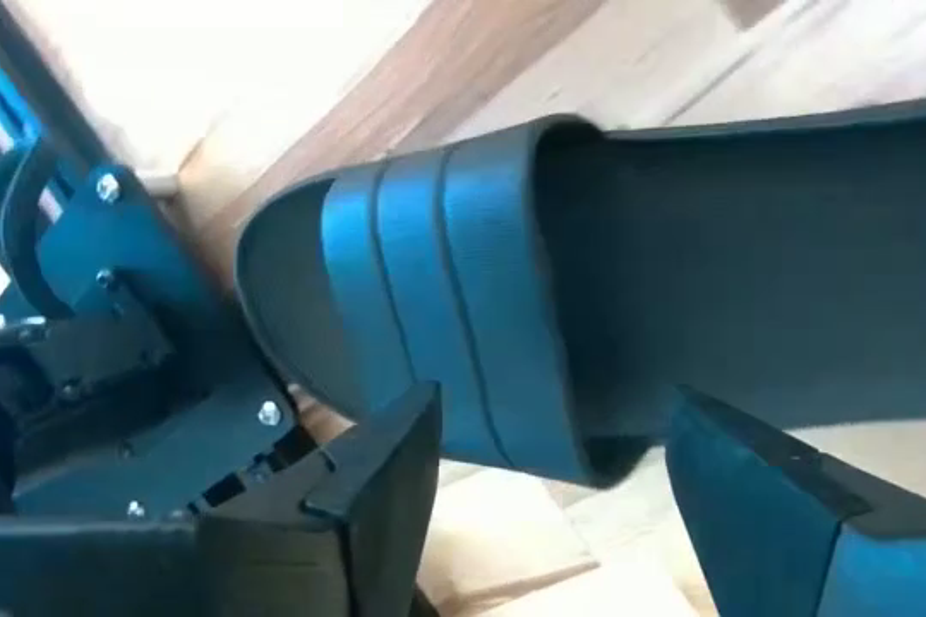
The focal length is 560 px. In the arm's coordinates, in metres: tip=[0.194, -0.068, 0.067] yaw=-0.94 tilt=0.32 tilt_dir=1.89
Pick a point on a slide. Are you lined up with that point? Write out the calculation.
Slide: at (647, 293)
Where the gripper would land: (608, 328)
Error right in the image ≈ 0.011 m
Error up in the image ≈ 0.012 m
Image right, in the arm's axes = (cos(yaw), sin(yaw)) = (cos(-0.94), sin(-0.94)) = (0.590, -0.808)
Image up, in the arm's axes = (-sin(yaw), cos(yaw)) = (0.808, 0.590)
Move = error right · image right + error up · image up = 0.011 · (0.590, -0.808) + 0.012 · (0.808, 0.590) = (0.016, -0.002) m
Goal = tip + move = (0.194, -0.068) + (0.016, -0.002) = (0.210, -0.070) m
Length of the move = √(0.016² + (-0.002)²) = 0.016 m
Lined up (within 0.02 m)? 0.016 < 0.02, so yes
